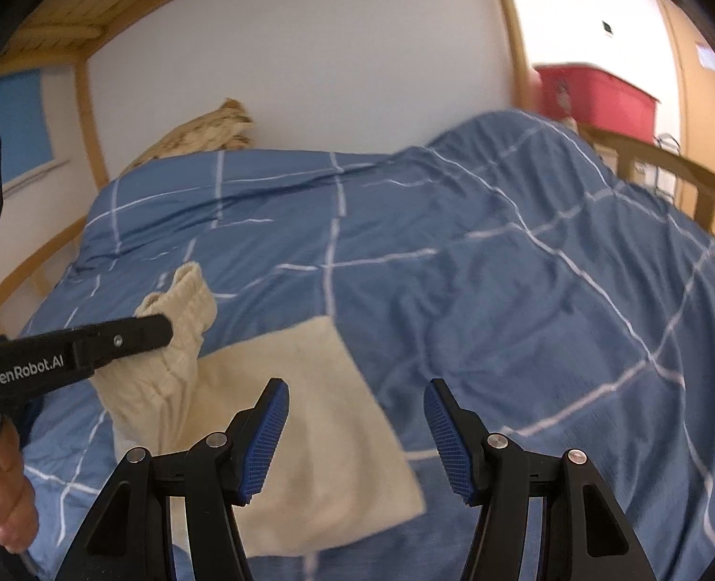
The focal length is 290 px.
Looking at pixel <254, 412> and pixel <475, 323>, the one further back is pixel <475, 323>.
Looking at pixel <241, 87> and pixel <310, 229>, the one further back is pixel <241, 87>.
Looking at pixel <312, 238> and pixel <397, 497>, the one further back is pixel <312, 238>.
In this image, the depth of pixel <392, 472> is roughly 15.1 centimetres.
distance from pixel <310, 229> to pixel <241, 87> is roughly 83.2 centimetres
